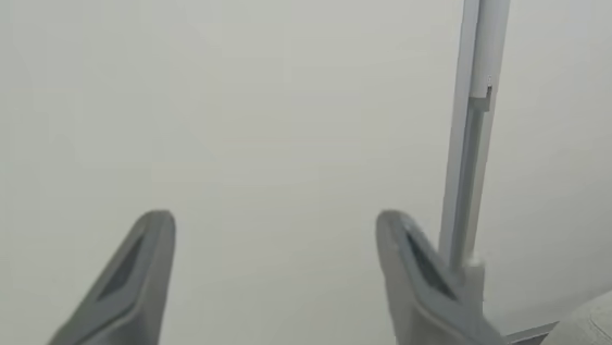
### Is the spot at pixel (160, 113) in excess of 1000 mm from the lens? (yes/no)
no

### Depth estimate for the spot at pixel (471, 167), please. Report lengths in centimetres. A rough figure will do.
75 cm

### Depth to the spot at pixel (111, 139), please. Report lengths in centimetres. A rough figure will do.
51 cm

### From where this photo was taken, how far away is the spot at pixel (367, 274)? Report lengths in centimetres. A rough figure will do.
71 cm

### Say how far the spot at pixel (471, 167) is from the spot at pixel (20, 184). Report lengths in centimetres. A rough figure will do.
56 cm

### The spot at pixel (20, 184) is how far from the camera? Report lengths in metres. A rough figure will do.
0.48 m

